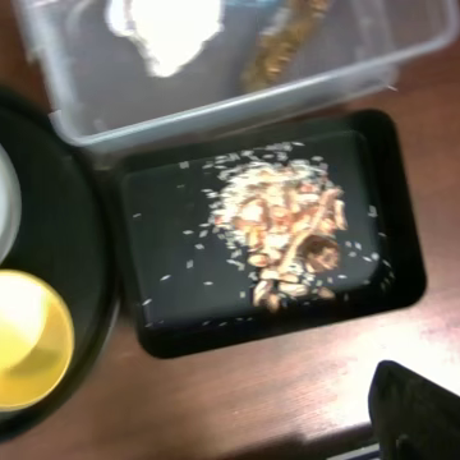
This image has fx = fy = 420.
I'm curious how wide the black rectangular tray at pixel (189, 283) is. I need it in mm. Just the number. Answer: 196
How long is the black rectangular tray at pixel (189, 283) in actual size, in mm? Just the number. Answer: 276
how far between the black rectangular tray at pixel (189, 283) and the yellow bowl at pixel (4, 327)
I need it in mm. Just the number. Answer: 184
